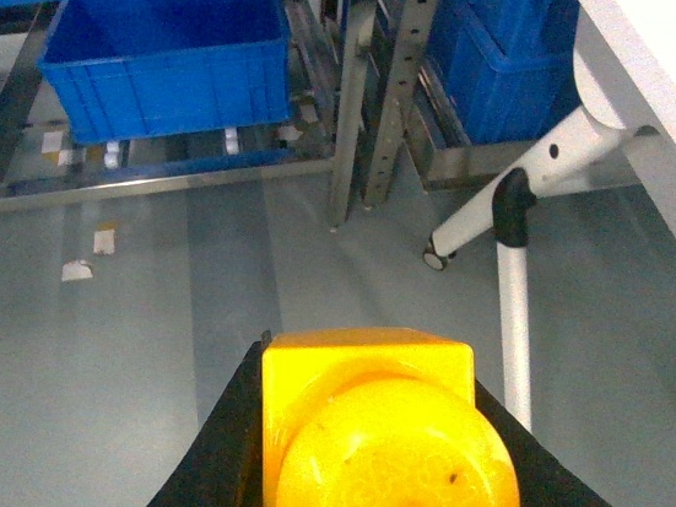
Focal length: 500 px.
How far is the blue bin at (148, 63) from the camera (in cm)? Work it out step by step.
True size ≈ 42.8 cm
Edge pixels: (46, 76), (288, 46)
Apparent size = √((288 − 46)² + (76 − 46)²) = 244 px
Distance from the camera = focal length × true size / apparent size = 500 × 42.8 / 244 = 87.7 cm
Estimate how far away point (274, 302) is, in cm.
101.1
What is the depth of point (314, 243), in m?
1.002
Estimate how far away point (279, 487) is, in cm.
6.8
